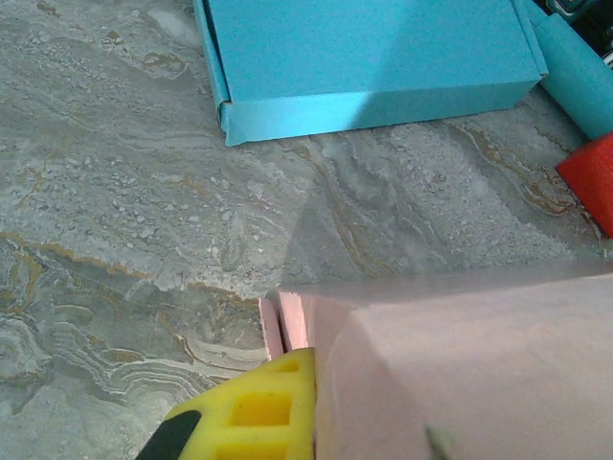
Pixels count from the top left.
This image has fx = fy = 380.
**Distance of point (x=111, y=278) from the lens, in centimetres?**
17.0cm or so.

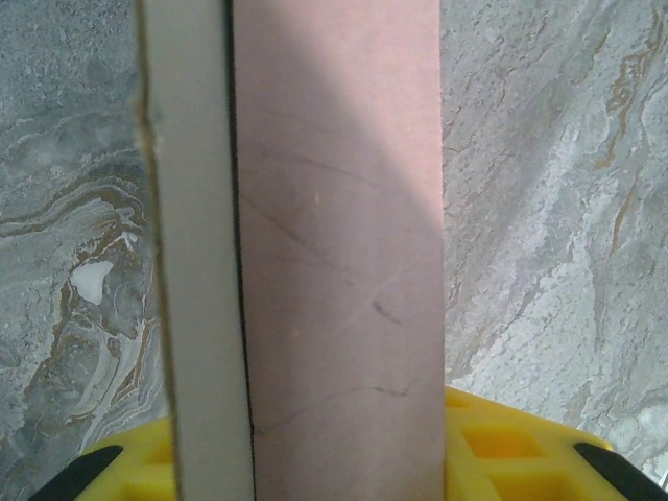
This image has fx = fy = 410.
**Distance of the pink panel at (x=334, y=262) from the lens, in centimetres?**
5.3cm or so.

